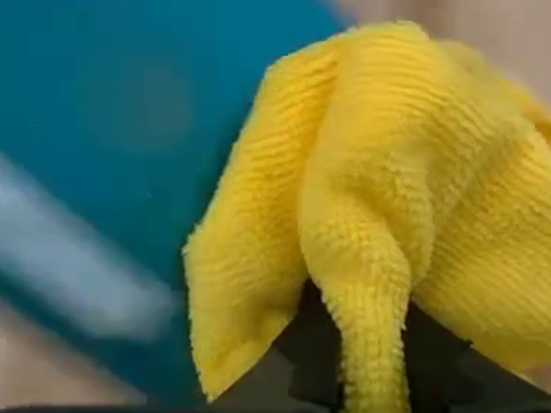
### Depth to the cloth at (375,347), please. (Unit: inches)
3.1

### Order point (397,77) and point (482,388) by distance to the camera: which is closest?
point (482,388)

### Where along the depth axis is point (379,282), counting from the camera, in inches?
3.4

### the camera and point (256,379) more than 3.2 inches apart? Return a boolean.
false

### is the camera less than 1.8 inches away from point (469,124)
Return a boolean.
false

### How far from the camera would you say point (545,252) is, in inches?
3.9

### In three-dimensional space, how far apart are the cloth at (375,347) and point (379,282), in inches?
0.5

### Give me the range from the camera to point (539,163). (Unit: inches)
3.9

